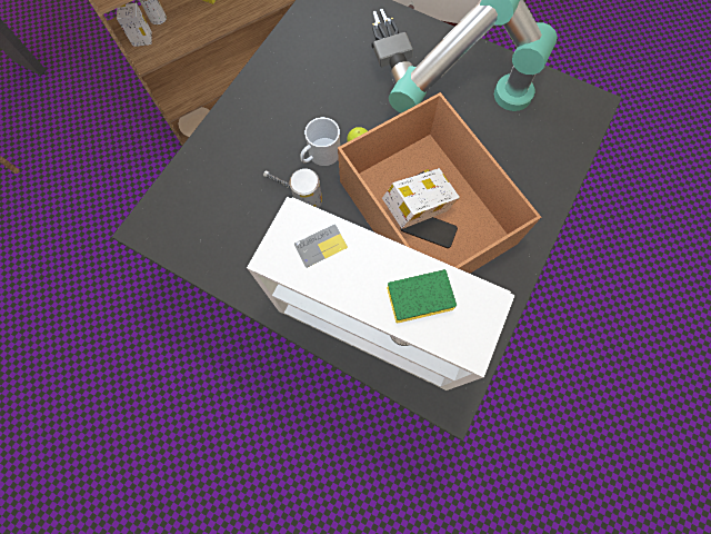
- sensor-to-pixel x=532, y=214 distance: 1074 mm
- greater camera distance (the card at x=320, y=245, the phone at x=433, y=231): The phone
- the sponge at x=421, y=296 depth estimate: 788 mm
